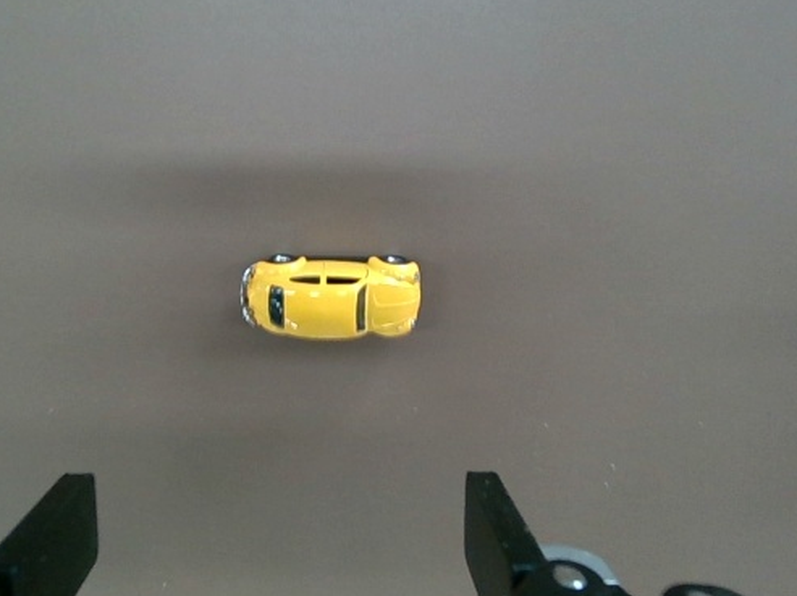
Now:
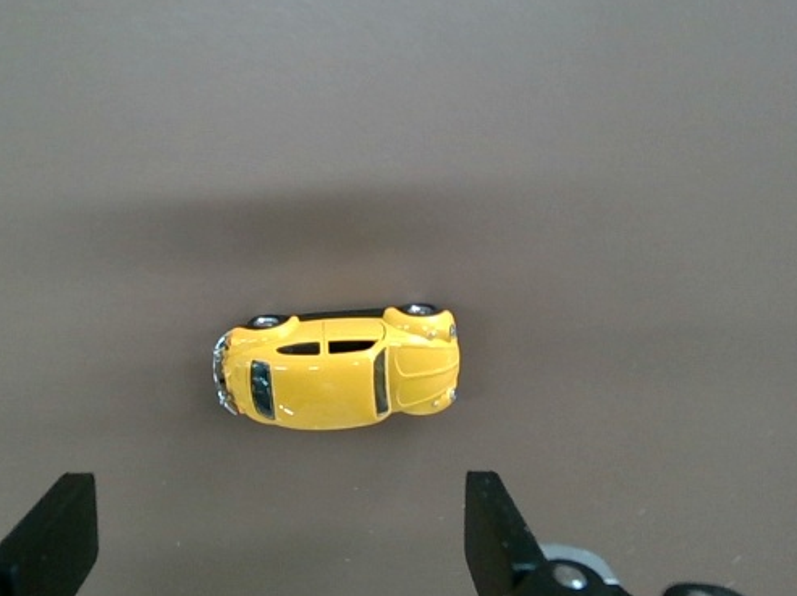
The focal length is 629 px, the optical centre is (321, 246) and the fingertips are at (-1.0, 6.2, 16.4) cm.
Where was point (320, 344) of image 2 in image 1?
[320, 277]
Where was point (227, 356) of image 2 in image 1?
[252, 281]
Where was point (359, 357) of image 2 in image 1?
[347, 289]
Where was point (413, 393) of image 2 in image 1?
[383, 318]
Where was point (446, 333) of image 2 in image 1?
[412, 278]
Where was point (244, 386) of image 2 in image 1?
[263, 304]
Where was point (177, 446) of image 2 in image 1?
[206, 345]
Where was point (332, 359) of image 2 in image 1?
[328, 289]
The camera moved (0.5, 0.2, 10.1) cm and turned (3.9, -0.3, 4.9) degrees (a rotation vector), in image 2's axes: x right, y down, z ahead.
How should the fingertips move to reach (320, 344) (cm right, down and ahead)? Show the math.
Match in image 1: (320, 277)
Lens distortion: small
Without the rotation = (320, 277) rotated by (-3.9, 0.3, -4.9) degrees = (328, 320)
Parallax in y = 320 - 344 = -24 px
Pixels from centre = 320 - 246 = 74 px
Depth = (focal length * move down - pixels from centre * move ahead) / parallax = (629 * 0.2 - 74 * 10.1) / (-24) = (125.8 - 747.4) / (-24) = -621.6 / (-24) = 25.9 cm
Right of the camera = (x - centre x) * depth / focal length = (320 - 321) * 25.9 / 629 = 0.0 cm
Down from the camera = (y - centre y) * depth / focal length = (344 - 246) * 25.9 / 629 = 4.0 cm
From the fingertips = (right, down, depth) - fingertips = (0.0, 4.0, 25.9) - (-1.0, 6.2, 16.4) = (1.0, -2.2, 9.5) cm
Would the fingertips close on that exact spot? no
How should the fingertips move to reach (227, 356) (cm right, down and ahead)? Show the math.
Match in image 1: (252, 281)
Lens distortion: small
Without the rotation = (252, 281) rotated by (-3.9, 0.3, -4.9) degrees = (260, 330)
Parallax in x = 260 - 227 = 33 px
Pixels from centre = 260 - 321 = -61 px
Depth = (focal length * move right - pixels from centre * move ahead) / parallax = (629 * 0.5 - (-61) * 10.1) / 33 = (314.5 - (-616.1)) / 33 = 930.6 / 33 = 28.2 cm
Right of the camera = (x - centre x) * depth / focal length = (227 - 321) * 28.2 / 629 = -4.2 cm
Down from the camera = (y - centre y) * depth / focal length = (356 - 246) * 28.2 / 629 = 4.9 cm
From the fingertips = (right, down, depth) - fingertips = (-4.2, 4.9, 28.2) - (-1.0, 6.2, 16.4) = (-3.2, -1.3, 11.8) cm
Would the fingertips close on that exact spot? no
